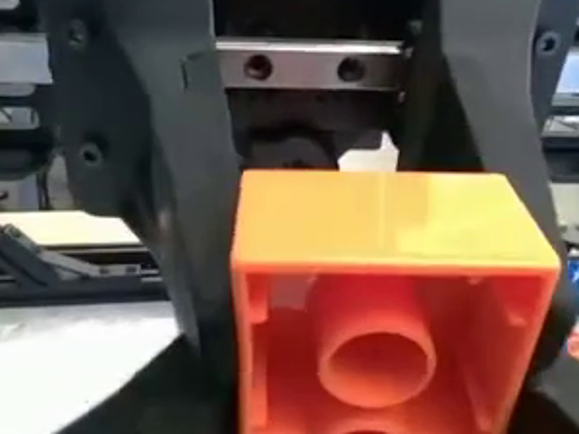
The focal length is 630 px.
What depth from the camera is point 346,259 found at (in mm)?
63

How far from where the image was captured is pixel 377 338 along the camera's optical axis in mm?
72

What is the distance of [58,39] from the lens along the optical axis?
0.111m

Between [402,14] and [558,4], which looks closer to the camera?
[558,4]

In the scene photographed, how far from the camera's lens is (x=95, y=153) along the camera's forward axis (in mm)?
120

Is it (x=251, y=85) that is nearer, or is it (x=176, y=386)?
(x=176, y=386)

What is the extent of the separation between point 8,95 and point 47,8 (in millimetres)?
39

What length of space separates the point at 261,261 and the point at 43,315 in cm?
46.1

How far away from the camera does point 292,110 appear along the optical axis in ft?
0.477

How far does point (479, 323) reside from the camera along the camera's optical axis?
75 millimetres

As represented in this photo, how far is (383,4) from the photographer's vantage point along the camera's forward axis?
136mm

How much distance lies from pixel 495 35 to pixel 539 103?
1.7cm

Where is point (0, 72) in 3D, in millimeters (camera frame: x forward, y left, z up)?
(130, 61, 31)

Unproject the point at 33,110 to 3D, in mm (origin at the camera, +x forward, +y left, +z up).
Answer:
(144, 60, 25)

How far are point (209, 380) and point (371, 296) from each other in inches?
0.89

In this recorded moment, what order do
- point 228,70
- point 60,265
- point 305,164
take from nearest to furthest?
point 228,70, point 305,164, point 60,265

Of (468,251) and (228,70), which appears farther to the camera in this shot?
(228,70)

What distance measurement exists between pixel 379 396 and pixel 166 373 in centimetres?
2.5

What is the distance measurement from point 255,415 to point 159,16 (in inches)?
2.65

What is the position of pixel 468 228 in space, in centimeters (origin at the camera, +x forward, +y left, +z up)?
(6.9, -1.9, -0.1)

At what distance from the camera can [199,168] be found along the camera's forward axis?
0.295ft

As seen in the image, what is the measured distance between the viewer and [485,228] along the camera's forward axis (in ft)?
0.226

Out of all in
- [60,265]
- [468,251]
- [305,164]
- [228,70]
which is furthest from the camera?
[60,265]
